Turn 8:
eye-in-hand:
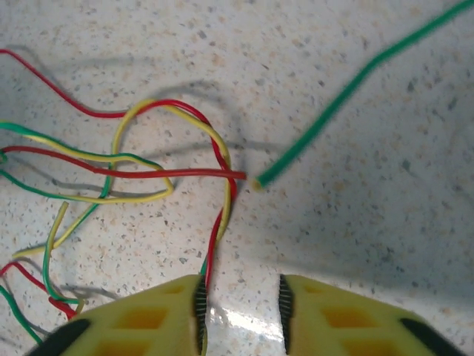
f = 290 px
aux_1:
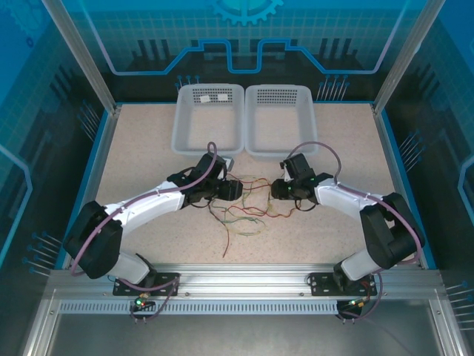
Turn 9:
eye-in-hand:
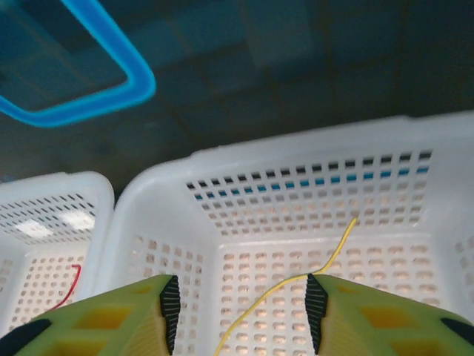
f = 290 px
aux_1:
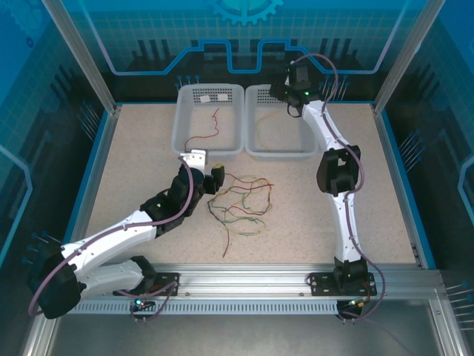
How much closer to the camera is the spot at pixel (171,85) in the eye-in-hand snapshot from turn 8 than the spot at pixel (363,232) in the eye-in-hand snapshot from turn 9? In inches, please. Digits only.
3.5
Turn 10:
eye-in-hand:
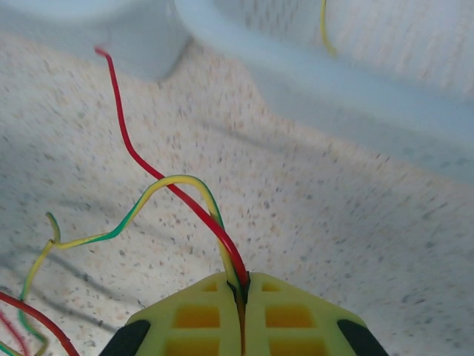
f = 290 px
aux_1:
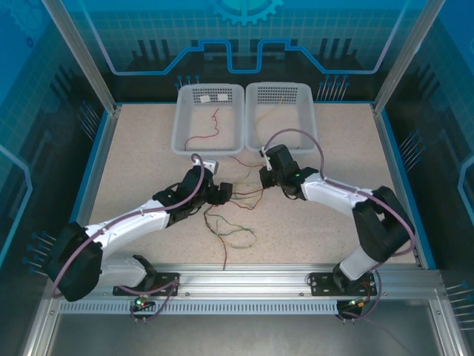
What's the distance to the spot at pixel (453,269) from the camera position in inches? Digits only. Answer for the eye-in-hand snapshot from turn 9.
7.9
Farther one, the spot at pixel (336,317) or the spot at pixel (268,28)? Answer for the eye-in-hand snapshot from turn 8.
spot at pixel (268,28)
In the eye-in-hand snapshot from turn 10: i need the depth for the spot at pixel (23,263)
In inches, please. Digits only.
7.3
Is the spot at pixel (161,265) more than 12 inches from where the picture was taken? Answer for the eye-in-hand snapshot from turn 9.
No.
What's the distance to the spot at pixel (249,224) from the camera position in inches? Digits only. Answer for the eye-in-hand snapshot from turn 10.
7.3
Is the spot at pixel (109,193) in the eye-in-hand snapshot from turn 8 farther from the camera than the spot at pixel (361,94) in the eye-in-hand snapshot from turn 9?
No.
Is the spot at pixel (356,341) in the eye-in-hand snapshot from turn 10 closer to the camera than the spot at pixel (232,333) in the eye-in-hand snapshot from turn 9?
Yes.
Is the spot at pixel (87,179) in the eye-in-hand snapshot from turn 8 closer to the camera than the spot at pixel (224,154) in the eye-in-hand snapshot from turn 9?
Yes.
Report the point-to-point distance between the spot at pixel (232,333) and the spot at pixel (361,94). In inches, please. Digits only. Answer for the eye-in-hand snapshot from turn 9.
8.3
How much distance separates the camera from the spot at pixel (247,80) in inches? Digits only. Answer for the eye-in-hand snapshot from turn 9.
7.1
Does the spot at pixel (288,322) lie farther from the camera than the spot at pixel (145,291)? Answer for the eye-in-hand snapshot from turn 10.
No.
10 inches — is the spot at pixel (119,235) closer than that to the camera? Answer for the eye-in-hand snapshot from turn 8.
Yes.
